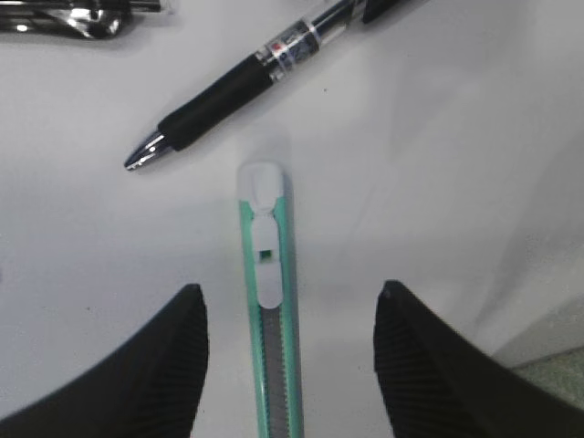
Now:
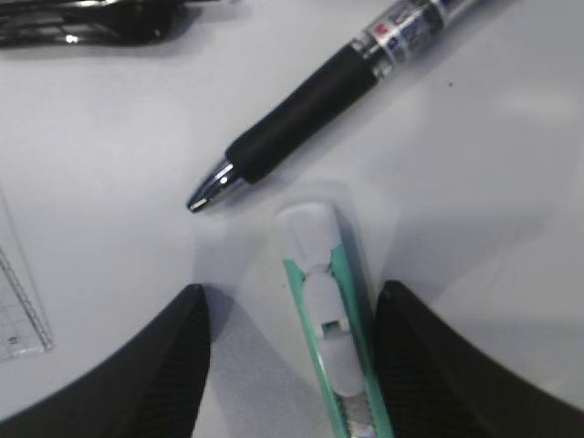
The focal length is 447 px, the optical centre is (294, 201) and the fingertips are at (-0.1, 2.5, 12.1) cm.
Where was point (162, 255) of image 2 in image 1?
[102, 203]
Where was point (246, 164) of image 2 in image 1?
[174, 136]
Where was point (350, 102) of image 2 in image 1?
[254, 96]
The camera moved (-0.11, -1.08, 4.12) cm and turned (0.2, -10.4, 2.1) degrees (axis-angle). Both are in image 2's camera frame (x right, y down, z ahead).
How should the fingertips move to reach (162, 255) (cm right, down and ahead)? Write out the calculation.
Same point in image 1: (102, 203)
Lens distortion: small
Corrected for the turn = (102, 203) rotated by (-0.2, 10.4, -2.1) degrees = (192, 210)
Shift in y = 210 − 255 = -45 px
Pixels from centre = 210 − 201 = 9 px
Depth = (focal length × move down − pixels from centre × move ahead) ÷ shift = (447 × (-1.08) − 9 × 4.12) ÷ (-45) = (-482.76 − 37.08) ÷ (-45) = -519.84 ÷ (-45) = 11.6 cm
Right of the camera = (x − centre x) × depth ÷ focal length = (162 − 294) × 11.6 ÷ 447 = -3.4 cm
Down from the camera = (y − centre y) × depth ÷ focal length = (255 − 201) × 11.6 ÷ 447 = 1.4 cm
From the fingertips = (right, down, depth) − fingertips = (-3.4, 1.4, 11.6) − (-0.1, 2.5, 12.1) = (-3.3, -1.1, -0.5) cm
If I closed now, would that point be between the fingertips? maybe
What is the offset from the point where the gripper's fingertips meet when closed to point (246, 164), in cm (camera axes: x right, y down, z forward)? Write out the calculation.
Same point in image 1: (174, 136)
Lens distortion: small
Corrected for the turn = (174, 136) rotated by (-0.2, 10.4, -2.1) degrees = (256, 142)
Shift in y = 142 − 164 = -22 px
Pixels from centre = 142 − 201 = -59 px
Depth = (focal length × move down − pixels from centre × move ahead) ÷ shift = (447 × (-1.08) − (-59) × 4.12) ÷ (-22) = (-482.76 − (-243.08)) ÷ (-22) = -239.68 ÷ (-22) = 10.9 cm
Right of the camera = (x − centre x) × depth ÷ focal length = (246 − 294) × 10.9 ÷ 447 = -1.2 cm
Down from the camera = (y − centre y) × depth ÷ focal length = (164 − 201) × 10.9 ÷ 447 = -0.9 cm
From the fingertips = (right, down, depth) − fingertips = (-1.2, -0.9, 10.9) − (-0.1, 2.5, 12.1) = (-1.1, -3.4, -1.2) cm
If I closed now, would that point be between the fingertips? no
